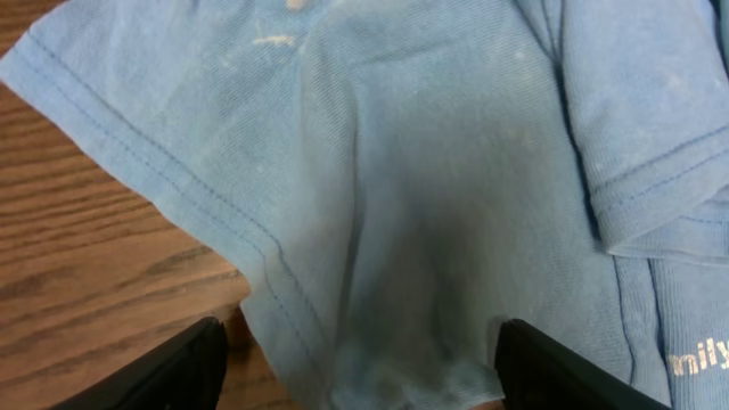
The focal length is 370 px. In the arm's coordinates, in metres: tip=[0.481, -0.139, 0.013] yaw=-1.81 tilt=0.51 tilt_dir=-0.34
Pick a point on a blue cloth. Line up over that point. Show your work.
Blue cloth: at (444, 163)
Going straight down, the gripper lands at: (357, 323)
Error right in the picture: about 0.026 m
Error up in the picture: about 0.049 m
Picture right, in the arm's axes = (cos(yaw), sin(yaw)) = (cos(-1.81), sin(-1.81)) = (-0.237, -0.972)
Picture up, in the arm's axes = (-sin(yaw), cos(yaw)) = (0.972, -0.237)
Move = error right * picture right + error up * picture up = 0.026 * (-0.237, -0.972) + 0.049 * (0.972, -0.237) = (0.041, -0.037) m
Goal = tip + move = (0.481, -0.139) + (0.041, -0.037) = (0.522, -0.176) m
Length of the move = sqrt(0.041^2 + (-0.037)^2) = 0.055 m
Lined up before moving (within 0.02 m)? 0.055 >= 0.02, so no
